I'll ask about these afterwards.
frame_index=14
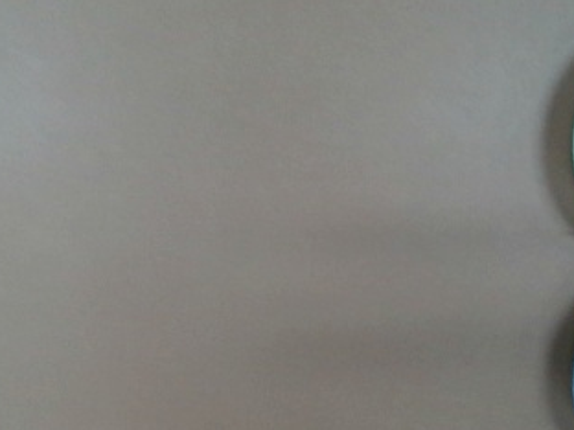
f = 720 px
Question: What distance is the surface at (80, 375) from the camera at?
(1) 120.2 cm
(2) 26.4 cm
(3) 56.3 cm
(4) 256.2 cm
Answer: 3

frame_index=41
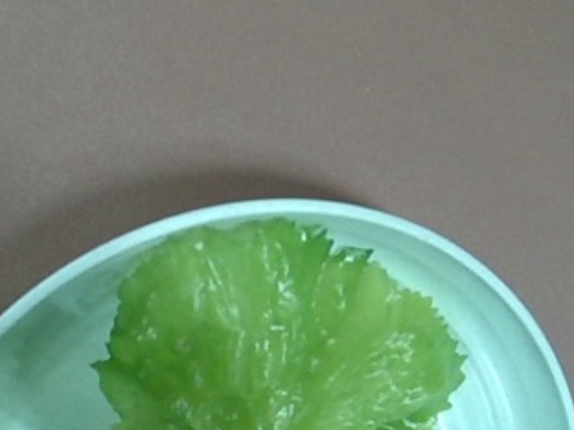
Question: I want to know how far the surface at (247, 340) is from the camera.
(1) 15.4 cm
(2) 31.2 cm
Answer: 1

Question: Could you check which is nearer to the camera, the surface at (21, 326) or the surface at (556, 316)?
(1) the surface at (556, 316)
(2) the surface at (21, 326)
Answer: 2

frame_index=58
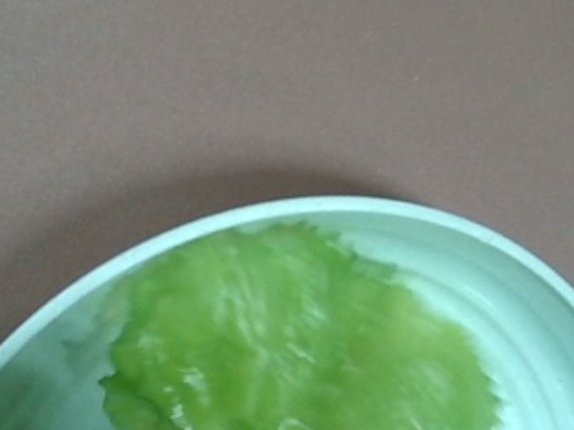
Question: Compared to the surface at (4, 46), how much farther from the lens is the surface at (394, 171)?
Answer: 3.3 cm.

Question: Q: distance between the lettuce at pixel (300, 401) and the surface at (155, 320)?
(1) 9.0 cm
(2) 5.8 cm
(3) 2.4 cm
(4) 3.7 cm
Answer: 4

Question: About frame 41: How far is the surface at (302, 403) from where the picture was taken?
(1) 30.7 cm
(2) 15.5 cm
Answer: 2

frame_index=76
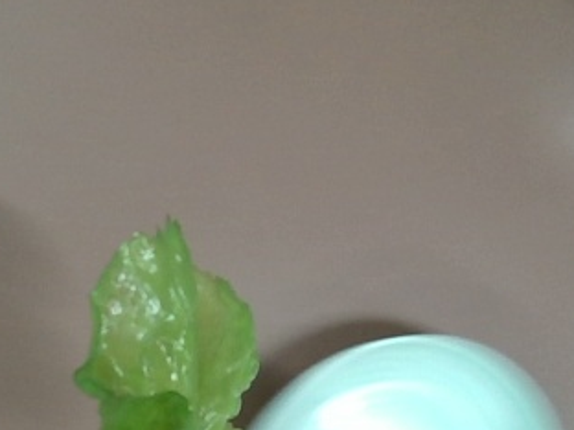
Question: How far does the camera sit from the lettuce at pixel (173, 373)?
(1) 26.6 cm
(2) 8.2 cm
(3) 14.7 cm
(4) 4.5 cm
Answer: 3

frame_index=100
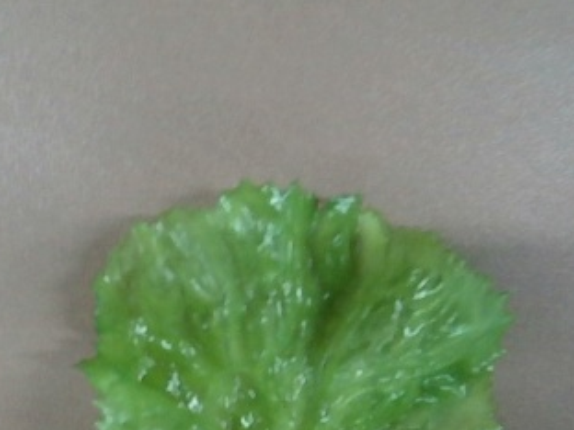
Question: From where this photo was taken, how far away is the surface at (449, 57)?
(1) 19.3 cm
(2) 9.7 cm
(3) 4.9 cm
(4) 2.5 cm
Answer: 1

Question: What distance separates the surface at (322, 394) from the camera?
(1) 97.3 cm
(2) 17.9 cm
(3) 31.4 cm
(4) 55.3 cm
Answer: 2

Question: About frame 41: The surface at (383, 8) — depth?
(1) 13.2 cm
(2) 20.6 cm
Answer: 2

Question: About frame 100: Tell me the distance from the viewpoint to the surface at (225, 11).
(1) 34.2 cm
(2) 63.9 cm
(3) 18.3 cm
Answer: 3

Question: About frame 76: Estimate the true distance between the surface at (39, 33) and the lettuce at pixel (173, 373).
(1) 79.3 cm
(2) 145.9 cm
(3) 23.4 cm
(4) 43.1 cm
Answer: 3

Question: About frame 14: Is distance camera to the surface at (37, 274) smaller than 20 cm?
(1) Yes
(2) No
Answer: 2

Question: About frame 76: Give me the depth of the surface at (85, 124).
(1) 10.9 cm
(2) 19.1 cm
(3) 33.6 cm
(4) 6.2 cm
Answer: 3

